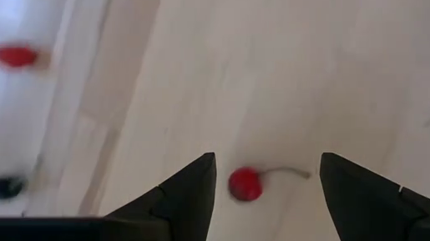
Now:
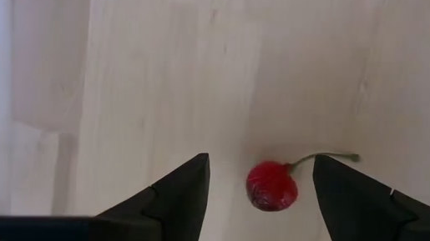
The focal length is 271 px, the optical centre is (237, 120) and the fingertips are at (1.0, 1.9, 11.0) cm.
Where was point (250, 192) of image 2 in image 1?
[231, 185]
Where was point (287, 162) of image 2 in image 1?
[260, 170]
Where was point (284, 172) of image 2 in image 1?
[255, 176]
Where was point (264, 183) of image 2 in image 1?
[240, 183]
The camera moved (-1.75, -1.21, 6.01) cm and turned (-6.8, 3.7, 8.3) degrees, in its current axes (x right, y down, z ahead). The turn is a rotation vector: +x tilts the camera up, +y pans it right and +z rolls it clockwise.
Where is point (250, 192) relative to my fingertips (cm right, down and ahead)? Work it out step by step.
Match in image 1: (231, 185)
Lens distortion: small
Corrected for the turn = (231, 185) rotated by (6.8, -3.7, -8.3) degrees = (221, 153)
Shift in y = 153 - 192 = -39 px
Pixels from centre = 153 - 120 = 33 px
Depth = (focal length * move down - pixels from centre * move ahead) / shift = (271 * (-1.21) - 33 * 6.01) / (-39) = (-327.91 - 198.33) / (-39) = -526.24 / (-39) = 13.5 cm
Right of the camera = (x - centre x) * depth / focal length = (250 - 237) * 13.5 / 271 = 0.6 cm
Down from the camera = (y - centre y) * depth / focal length = (192 - 120) * 13.5 / 271 = 3.6 cm
Offset = (right, down, depth) - fingertips = (0.6, 3.6, 13.5) - (1.0, 1.9, 11.0) = (-0.4, 1.7, 2.5) cm
Between the fingers? no
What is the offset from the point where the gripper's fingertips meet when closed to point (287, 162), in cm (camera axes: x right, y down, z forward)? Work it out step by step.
Match in image 1: (260, 170)
Lens distortion: small
Corrected for the turn = (260, 170) rotated by (6.8, -3.7, -8.3) degrees = (247, 135)
Shift in x = 247 - 287 = -40 px
Pixels from centre = 247 - 237 = 10 px
Depth = (focal length * move right - pixels from centre * move ahead) / shift = (271 * (-1.75) - 10 * 6.01) / (-40) = (-474.25 - 60.1) / (-40) = -534.35 / (-40) = 13.4 cm
Right of the camera = (x - centre x) * depth / focal length = (287 - 237) * 13.4 / 271 = 2.5 cm
Down from the camera = (y - centre y) * depth / focal length = (162 - 120) * 13.4 / 271 = 2.1 cm
Offset = (right, down, depth) - fingertips = (2.5, 2.1, 13.4) - (1.0, 1.9, 11.0) = (1.5, 0.2, 2.4) cm
Between the fingers? no
